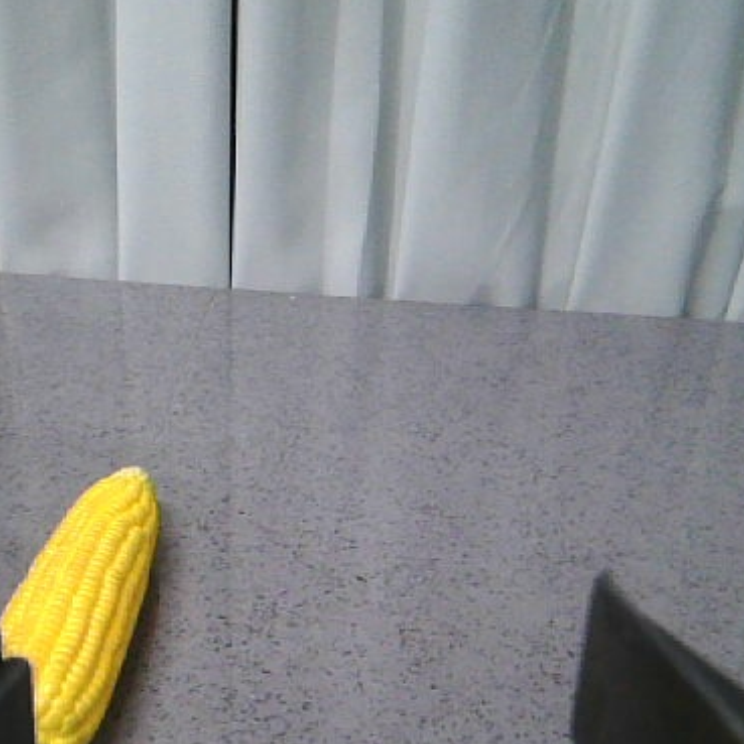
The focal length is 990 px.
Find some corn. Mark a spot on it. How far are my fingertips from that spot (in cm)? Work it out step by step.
Where the fingertips would meet: at (305, 691), depth ~ 11.7 cm
Corn: at (69, 617), depth ~ 37.6 cm
Forward = object depth - fingertip depth = 37.6 - 11.7 = 25.9 cm
Right of the fingertips ~ -8.2 cm
Down from the fingertips ~ 4.3 cm
Total distance = sqrt(forward**2 + right**2 + down**2) = sqrt(25.9**2 + (-8.2)**2 + 4.3**2) = 27.5 cm
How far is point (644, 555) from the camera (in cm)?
50.2
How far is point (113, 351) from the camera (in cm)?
68.9
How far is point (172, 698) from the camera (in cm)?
40.4
